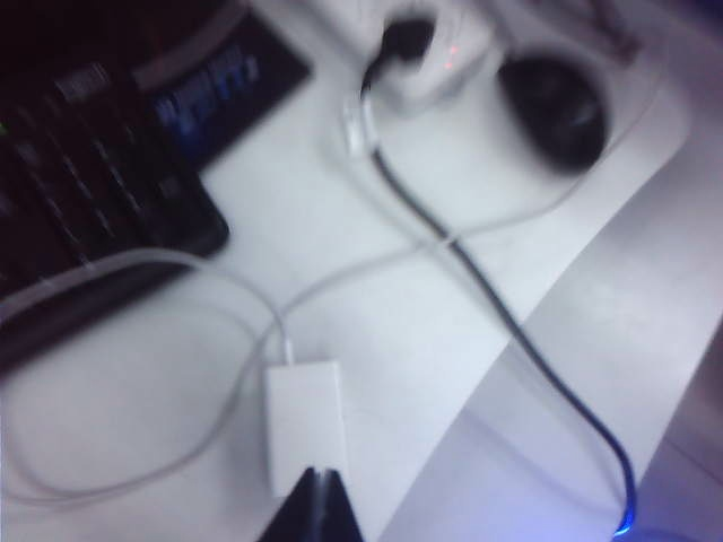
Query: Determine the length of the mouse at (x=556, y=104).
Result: Estimated 9.5 centimeters.
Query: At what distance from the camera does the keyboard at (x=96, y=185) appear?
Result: I'd estimate 31.1 centimeters.
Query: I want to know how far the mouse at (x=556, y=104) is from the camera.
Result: Depth: 37.4 centimeters.
